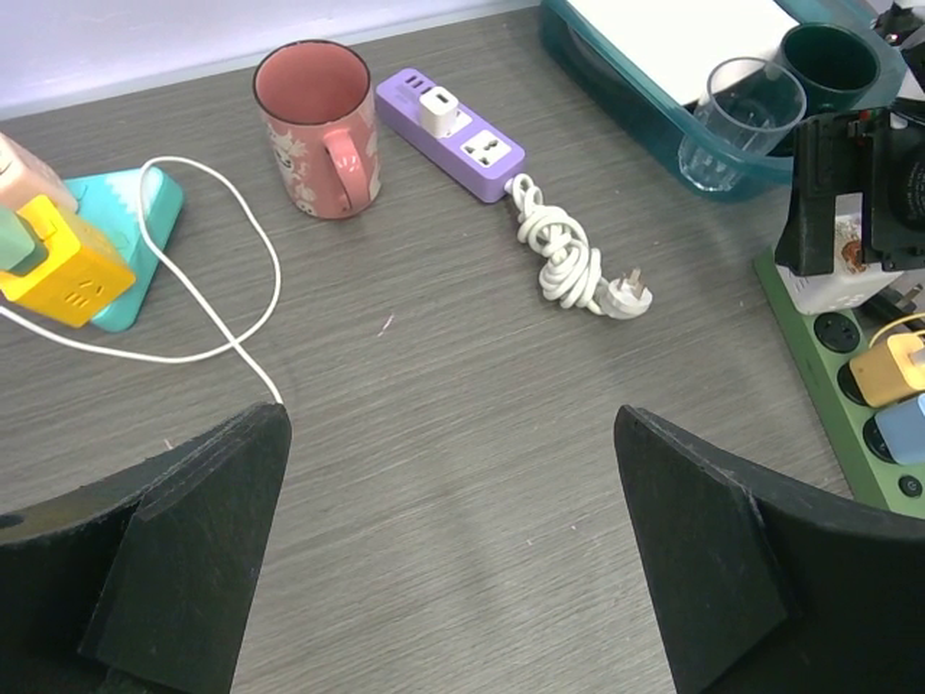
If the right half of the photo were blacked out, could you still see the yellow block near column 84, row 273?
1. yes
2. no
1.
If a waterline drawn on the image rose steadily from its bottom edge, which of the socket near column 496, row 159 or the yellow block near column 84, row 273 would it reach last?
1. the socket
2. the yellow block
1.
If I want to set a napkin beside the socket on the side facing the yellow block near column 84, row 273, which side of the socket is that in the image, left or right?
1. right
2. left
2.
